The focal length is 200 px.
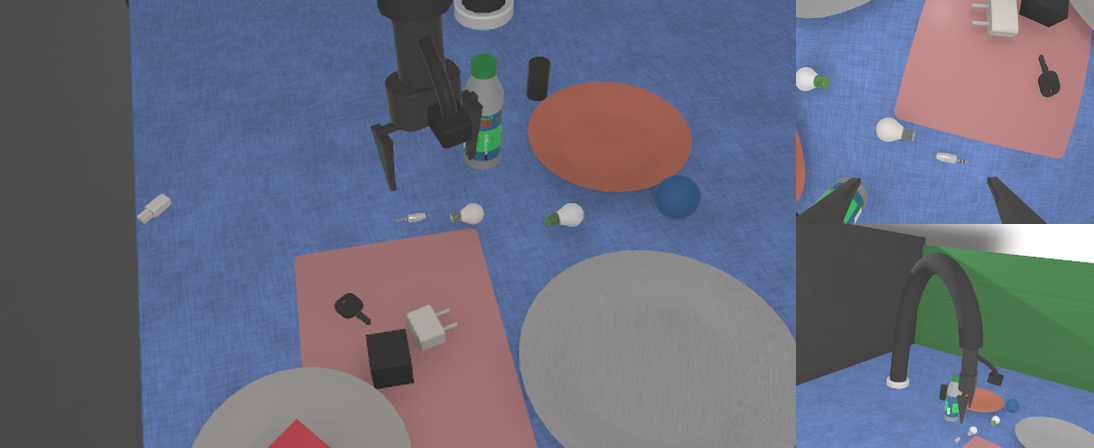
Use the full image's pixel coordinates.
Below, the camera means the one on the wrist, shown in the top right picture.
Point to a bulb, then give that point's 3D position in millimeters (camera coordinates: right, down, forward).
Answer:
[893, 130], at (-48, 18, 179)

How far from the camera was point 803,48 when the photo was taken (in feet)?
0.60

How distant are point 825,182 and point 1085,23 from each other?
396 mm

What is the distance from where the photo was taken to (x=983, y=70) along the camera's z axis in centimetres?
19.6

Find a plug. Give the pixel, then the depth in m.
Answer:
[1000, 16], 0.167 m

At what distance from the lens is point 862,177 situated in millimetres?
210

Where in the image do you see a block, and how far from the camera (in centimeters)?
(1045,0), 14.8 centimeters

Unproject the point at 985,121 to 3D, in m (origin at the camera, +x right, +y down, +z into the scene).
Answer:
(0.043, 0.010, 0.204)

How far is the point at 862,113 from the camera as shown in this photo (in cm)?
19.8

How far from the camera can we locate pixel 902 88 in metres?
0.20

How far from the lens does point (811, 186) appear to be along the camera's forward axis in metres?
0.21

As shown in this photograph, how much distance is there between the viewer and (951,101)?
19.9 centimetres

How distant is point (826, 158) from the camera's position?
20.5 centimetres

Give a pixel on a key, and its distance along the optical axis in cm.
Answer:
(1048, 80), 19.7 cm

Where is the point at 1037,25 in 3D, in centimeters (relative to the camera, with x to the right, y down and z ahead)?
(10.7, -9.6, 19.1)
